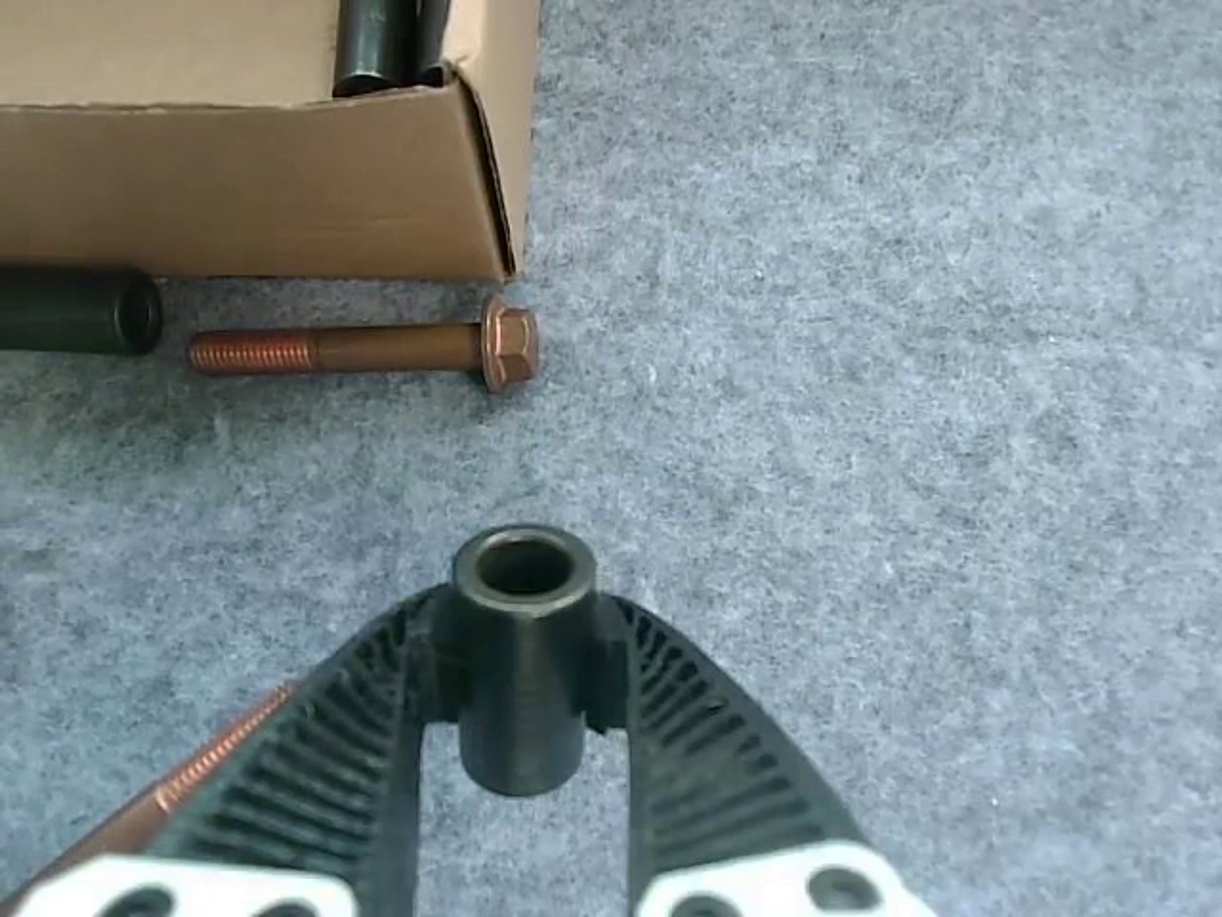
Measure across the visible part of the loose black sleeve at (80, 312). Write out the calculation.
Real size ≈ 1.7 cm
Edges: (79, 352), (83, 268)
Size in the image = √((83 - 79)² + (352 - 268)²) = 84 px
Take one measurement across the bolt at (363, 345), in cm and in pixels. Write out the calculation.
Real size ≈ 7.3 cm
Edges: (189, 345), (537, 345)
Size in the image = 537 - 189 = 348 px
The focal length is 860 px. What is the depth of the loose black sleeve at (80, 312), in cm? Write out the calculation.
Distance from the camera = focal length × real size / size in the image = 860 × 1.7 / 84 = 17.4 cm
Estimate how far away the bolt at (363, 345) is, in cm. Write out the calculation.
Distance from the camera = focal length × real size / size in the image = 860 × 7.3 / 348 = 18.0 cm
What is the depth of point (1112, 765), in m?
0.162
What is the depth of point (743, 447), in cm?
18.4
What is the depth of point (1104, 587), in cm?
17.2
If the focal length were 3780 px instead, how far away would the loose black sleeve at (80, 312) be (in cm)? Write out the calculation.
Distance from the camera = focal length × real size / size in the image = 3780 × 1.7 / 84 = 76.5 cm
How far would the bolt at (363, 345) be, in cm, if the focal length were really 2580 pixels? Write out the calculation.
Distance from the camera = focal length × real size / size in the image = 2580 × 7.3 / 348 = 54.1 cm
